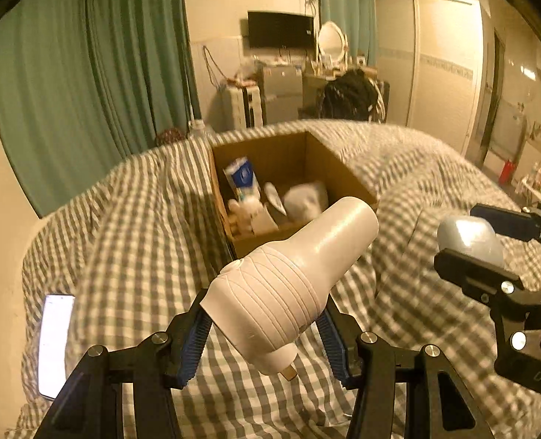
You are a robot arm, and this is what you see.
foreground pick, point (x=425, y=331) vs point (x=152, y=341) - Point (x=152, y=341).
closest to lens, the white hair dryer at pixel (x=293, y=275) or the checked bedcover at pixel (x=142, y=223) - The white hair dryer.
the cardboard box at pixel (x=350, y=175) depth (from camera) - 30.8 cm.
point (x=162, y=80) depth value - 178.8 cm.
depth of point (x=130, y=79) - 158.5 cm.
